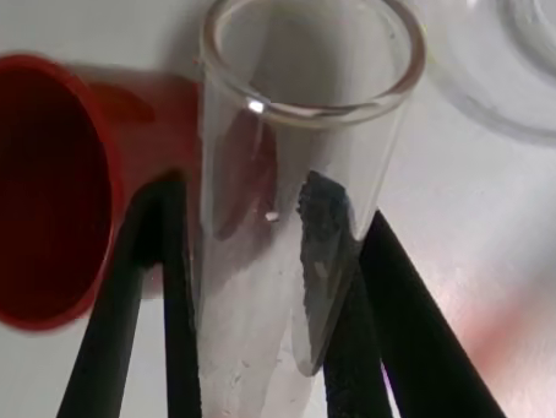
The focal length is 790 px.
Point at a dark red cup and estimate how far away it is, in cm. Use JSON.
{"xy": [64, 134], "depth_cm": 27.9}
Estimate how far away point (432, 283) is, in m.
0.253
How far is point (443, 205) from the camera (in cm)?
24.8
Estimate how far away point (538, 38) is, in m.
0.225
